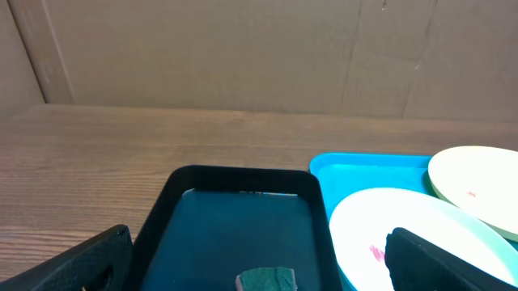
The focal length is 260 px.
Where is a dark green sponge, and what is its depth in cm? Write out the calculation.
Position in the image: (261, 279)
Endpoints: (236, 278), (294, 278)
Span in the image = 294 - 236 = 58 px
True span ≈ 5.0 cm
Distance = focal length × true span / span in the image = 260 × 5.0 / 58 = 22.4 cm
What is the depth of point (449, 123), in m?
0.586
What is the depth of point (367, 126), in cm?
56.0
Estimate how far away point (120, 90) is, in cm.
62.0
